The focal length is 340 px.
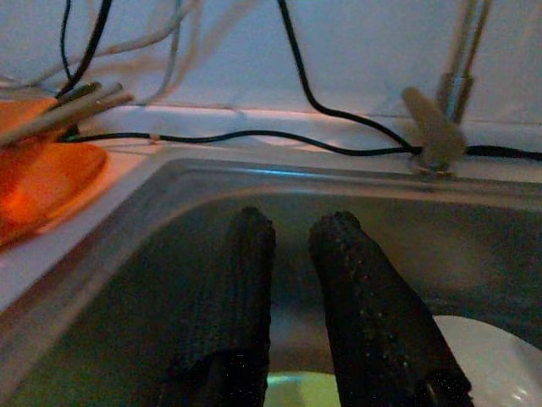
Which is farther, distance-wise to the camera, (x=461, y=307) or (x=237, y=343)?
(x=461, y=307)

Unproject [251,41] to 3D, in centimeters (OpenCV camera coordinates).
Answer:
(-1.8, -15.1, 32.3)

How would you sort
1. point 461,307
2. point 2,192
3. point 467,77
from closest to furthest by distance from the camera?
1. point 2,192
2. point 467,77
3. point 461,307

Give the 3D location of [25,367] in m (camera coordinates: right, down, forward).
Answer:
(-0.104, 0.071, 0.145)

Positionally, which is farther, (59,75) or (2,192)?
(59,75)

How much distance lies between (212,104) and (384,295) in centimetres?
33.3

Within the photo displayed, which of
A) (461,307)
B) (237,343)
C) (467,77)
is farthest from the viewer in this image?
(461,307)

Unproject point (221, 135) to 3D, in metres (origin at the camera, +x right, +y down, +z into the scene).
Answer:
(-0.053, -0.070, 0.369)

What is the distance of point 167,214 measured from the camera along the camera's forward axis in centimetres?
25.3

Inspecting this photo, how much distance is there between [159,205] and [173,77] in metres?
0.159

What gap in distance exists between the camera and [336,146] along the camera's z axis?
1.146 feet

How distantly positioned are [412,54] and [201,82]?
8.06 inches

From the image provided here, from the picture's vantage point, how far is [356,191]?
29.3 centimetres

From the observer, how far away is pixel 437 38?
298 millimetres

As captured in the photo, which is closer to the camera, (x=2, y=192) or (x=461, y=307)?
(x=2, y=192)

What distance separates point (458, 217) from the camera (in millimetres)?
287

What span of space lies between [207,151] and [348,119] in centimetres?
14.4

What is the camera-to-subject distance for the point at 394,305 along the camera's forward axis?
0.207 ft

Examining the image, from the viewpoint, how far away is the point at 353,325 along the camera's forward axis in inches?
2.59

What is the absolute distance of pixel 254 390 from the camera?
61 millimetres

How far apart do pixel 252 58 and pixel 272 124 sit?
67 mm

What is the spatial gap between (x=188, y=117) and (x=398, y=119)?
0.217 metres

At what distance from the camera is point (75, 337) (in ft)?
0.549
